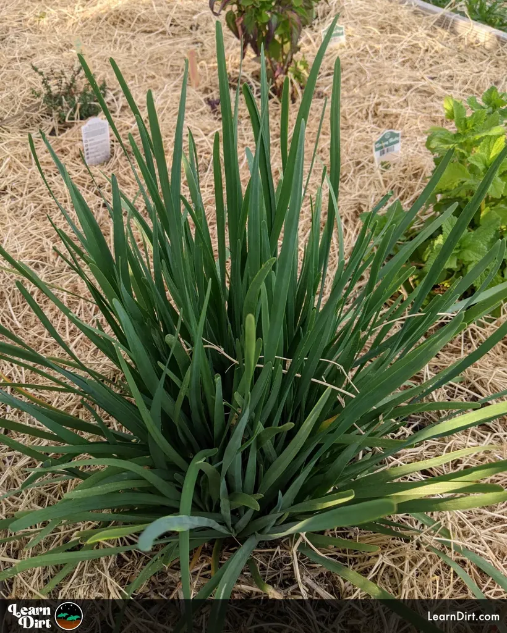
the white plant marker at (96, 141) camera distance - 1.54 metres
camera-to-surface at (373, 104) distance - 1.69 metres
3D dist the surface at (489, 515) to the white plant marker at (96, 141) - 0.93 metres
